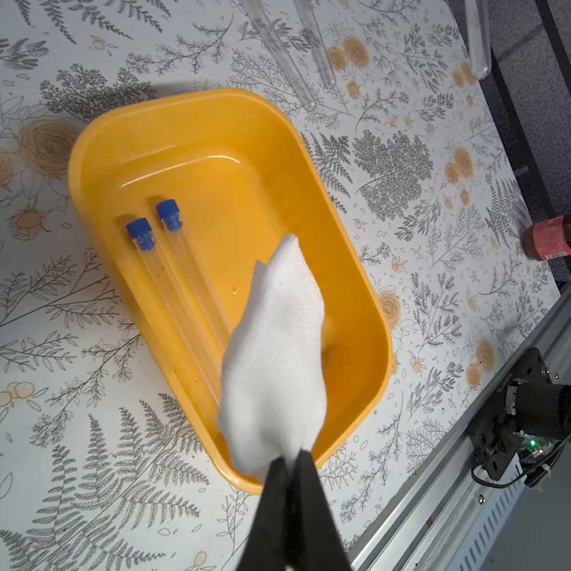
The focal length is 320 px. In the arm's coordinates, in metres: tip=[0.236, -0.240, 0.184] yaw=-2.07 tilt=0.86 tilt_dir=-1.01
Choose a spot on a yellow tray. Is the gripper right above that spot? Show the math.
Yellow tray: pixel (271, 162)
Going straight down, the gripper lands at: (199, 421)
Error right in the picture ≈ 0.057 m
Error up in the picture ≈ 0.188 m
Picture right, in the arm's axes = (cos(yaw), sin(yaw)) = (cos(-2.07), sin(-2.07)) = (-0.479, -0.878)
Picture up, in the arm's axes = (-sin(yaw), cos(yaw)) = (0.878, -0.479)
Move = error right · picture right + error up · picture up = 0.057 · (-0.479, -0.878) + 0.188 · (0.878, -0.479) = (0.138, -0.140) m
Target = tip + move = (0.236, -0.240) + (0.138, -0.140) = (0.374, -0.380) m
Length of the move = √(0.138² + (-0.140)²) = 0.197 m
Lined up (within 0.02 m)? 0.197 ≥ 0.02, so no
